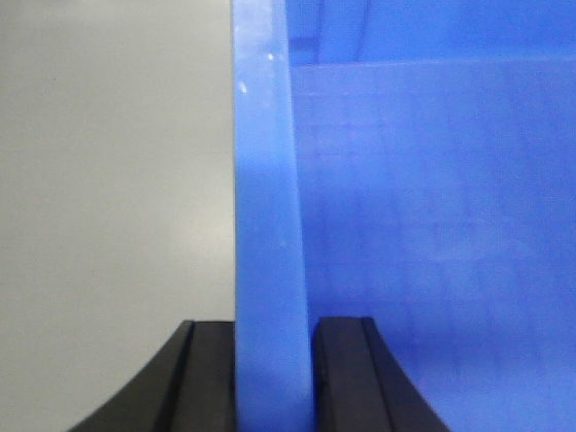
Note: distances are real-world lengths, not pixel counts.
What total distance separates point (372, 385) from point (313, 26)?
9.65 inches

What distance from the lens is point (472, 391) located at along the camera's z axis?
0.873 feet

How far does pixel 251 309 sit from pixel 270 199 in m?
0.026

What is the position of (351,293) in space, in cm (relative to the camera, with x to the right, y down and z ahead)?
(3.4, 4.2, 27.8)

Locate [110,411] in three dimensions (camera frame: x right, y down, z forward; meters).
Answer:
(-0.027, 0.029, 0.077)

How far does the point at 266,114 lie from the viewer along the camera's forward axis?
12.5cm

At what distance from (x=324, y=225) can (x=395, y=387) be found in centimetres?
20.5

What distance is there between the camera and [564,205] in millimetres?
301

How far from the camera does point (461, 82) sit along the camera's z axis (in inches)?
12.79

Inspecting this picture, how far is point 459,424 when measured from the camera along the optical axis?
0.259 metres

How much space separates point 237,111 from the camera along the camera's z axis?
4.99 inches

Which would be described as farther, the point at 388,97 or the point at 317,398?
the point at 388,97

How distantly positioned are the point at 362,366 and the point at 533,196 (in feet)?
0.813

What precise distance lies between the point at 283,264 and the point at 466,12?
0.244 metres

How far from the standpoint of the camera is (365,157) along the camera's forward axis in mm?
306

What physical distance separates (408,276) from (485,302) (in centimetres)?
4.2

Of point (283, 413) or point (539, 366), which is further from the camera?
point (539, 366)

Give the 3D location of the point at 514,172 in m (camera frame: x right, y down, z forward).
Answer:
(0.133, -0.025, 0.307)

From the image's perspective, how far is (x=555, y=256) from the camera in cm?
29.1

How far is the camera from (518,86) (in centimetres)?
32.6

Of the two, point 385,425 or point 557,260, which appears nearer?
point 385,425
